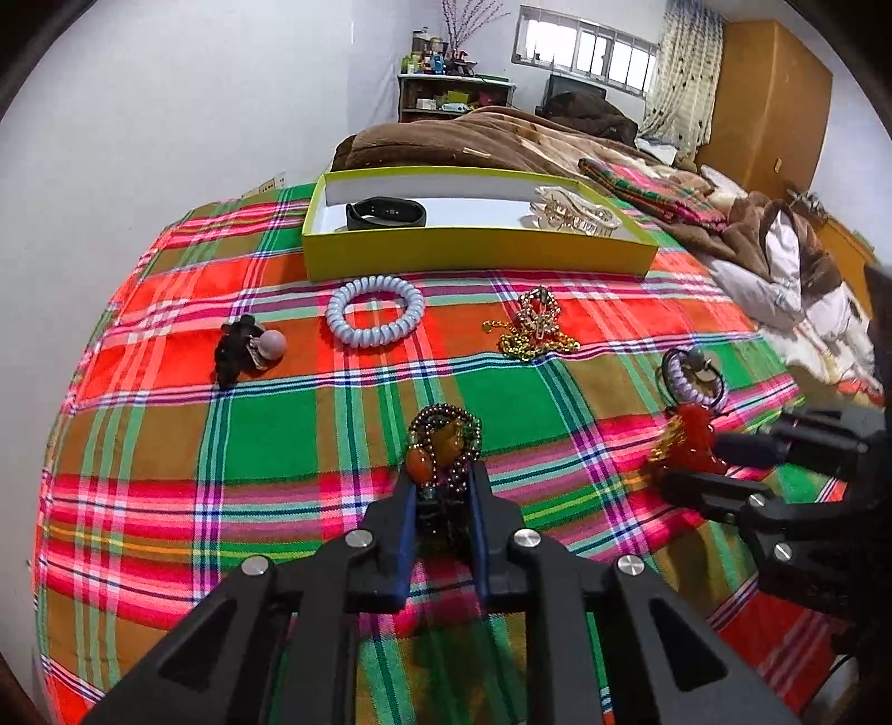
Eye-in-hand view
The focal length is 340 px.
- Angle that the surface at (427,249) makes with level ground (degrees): 90
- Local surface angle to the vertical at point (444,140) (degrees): 79
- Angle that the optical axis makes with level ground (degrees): 47
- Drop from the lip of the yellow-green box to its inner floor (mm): 31
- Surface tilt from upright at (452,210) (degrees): 90
